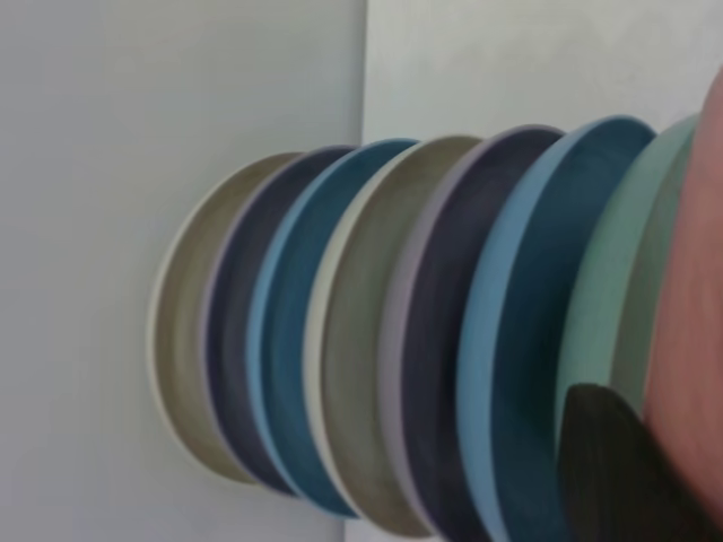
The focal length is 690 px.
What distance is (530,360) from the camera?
9.77 inches

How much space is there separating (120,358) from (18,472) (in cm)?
8.6

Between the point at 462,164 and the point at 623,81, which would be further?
the point at 623,81

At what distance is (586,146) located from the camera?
0.261 metres

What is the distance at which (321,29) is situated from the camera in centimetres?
52.7

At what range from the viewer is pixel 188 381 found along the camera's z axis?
39.4cm

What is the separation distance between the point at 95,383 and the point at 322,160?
0.203 m

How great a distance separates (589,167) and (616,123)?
0.078ft

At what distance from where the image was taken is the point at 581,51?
0.429 meters

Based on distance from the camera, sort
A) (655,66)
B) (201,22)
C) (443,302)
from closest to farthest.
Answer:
(443,302) → (655,66) → (201,22)

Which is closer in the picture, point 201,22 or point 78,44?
point 78,44

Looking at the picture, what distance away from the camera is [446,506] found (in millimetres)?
276

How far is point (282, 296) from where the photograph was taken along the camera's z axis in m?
0.317

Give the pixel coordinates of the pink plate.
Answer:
(689, 340)

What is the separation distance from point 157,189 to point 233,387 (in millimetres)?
169

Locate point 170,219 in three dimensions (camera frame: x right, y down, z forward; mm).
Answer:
(-132, -39, 459)

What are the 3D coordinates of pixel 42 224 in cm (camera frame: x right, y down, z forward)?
(-19.2, -3.2, 41.0)

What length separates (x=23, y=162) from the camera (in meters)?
0.401
